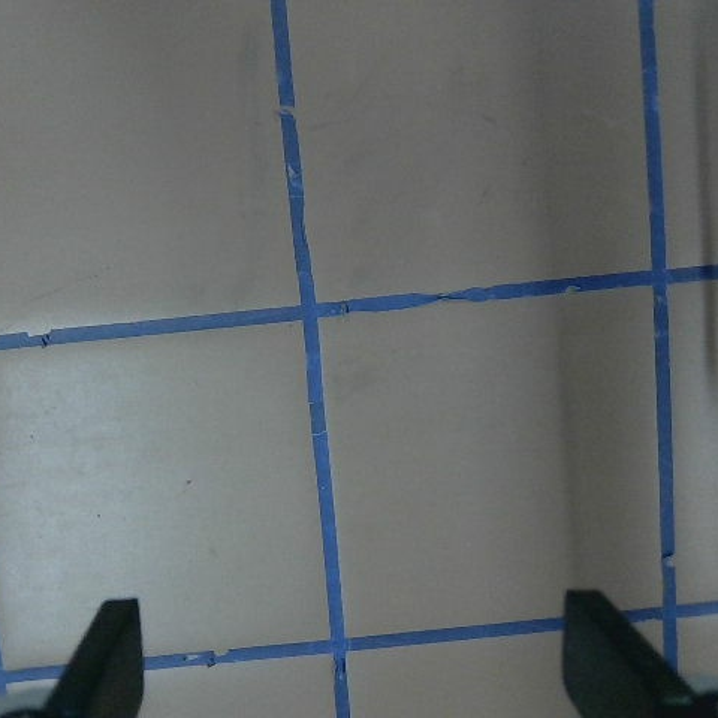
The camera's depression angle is 81 deg.
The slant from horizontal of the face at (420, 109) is 0 deg.
